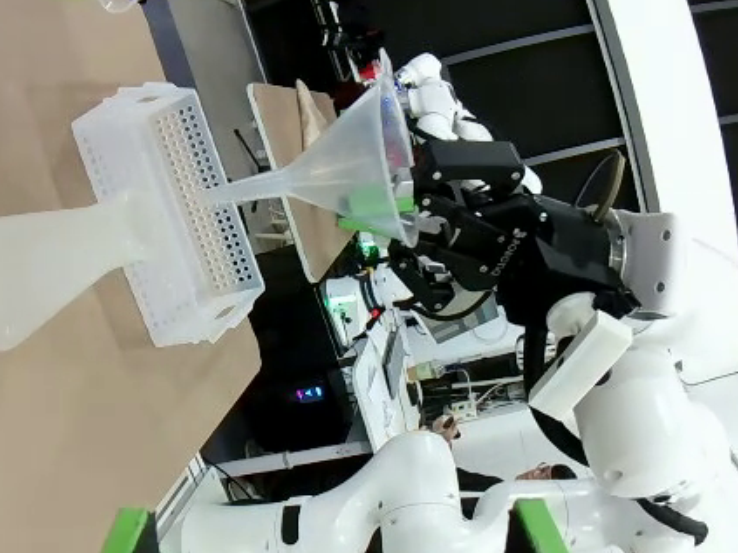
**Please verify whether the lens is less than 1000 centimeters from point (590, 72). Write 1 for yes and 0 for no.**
1

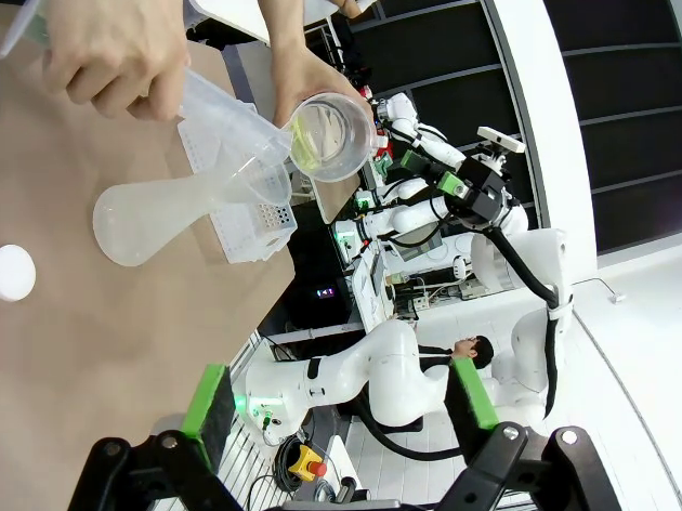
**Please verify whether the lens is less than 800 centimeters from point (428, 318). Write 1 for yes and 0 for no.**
1

